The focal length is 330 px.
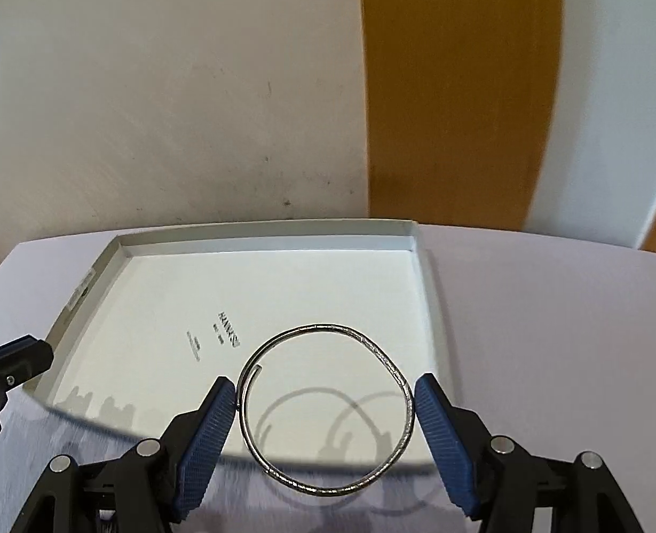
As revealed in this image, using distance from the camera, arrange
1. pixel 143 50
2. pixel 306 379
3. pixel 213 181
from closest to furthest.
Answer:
pixel 306 379, pixel 143 50, pixel 213 181

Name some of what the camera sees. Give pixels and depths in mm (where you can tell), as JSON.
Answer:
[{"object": "table", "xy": [567, 324], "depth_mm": 210}, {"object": "wire bangle", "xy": [327, 410]}]

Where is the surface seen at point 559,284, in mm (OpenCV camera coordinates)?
(207, 10, 242)

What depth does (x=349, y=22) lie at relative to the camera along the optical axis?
0.690 feet

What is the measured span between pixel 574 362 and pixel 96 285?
41.7cm

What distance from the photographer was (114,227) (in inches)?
15.22

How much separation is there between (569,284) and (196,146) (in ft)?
1.256

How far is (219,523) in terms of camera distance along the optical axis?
5.11 inches

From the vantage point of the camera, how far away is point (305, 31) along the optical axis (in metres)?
0.219

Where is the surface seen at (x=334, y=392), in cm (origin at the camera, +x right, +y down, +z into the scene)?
(0.4, 7.6, 18.8)

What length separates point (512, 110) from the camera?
22.2 cm

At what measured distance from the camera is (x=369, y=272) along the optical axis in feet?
0.864

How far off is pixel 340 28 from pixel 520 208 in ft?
0.760

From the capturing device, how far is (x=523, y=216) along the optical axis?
0.941 ft

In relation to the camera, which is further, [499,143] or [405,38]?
[499,143]

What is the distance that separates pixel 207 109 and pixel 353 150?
0.144 m

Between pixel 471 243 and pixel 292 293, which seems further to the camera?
pixel 471 243

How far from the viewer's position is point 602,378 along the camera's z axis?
0.559ft
